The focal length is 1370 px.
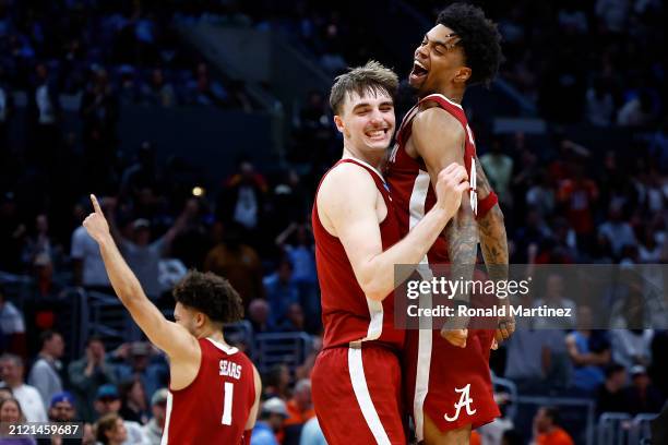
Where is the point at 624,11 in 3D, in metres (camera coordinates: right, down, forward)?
(5.47, -3.97, 25.78)

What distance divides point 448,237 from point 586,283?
9247mm

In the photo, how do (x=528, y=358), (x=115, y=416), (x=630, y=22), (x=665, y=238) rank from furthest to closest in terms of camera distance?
(x=630, y=22)
(x=665, y=238)
(x=528, y=358)
(x=115, y=416)

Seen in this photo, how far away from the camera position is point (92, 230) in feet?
21.4

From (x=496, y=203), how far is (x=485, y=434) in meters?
7.84

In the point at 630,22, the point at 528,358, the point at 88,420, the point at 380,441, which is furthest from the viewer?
the point at 630,22

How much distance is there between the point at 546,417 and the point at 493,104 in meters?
11.2

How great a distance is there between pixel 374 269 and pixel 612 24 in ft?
68.9

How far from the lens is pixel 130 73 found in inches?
777

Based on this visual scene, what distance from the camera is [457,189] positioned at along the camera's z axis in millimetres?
5500

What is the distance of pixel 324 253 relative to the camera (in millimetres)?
5895

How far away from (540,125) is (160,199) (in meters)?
8.43

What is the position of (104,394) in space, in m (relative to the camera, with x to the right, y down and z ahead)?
(-1.97, 1.48, 11.77)

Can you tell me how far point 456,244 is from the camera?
18.7 ft

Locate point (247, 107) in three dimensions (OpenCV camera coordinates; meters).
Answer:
(-1.33, -1.76, 21.00)

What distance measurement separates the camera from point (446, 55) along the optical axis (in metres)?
6.00

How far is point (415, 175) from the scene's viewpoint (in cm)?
592

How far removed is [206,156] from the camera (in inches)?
790

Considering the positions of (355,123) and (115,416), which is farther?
(115,416)

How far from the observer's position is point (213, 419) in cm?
710

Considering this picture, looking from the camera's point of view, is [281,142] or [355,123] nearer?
[355,123]

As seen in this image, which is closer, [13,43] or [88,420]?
[88,420]

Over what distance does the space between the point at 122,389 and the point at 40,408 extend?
105cm
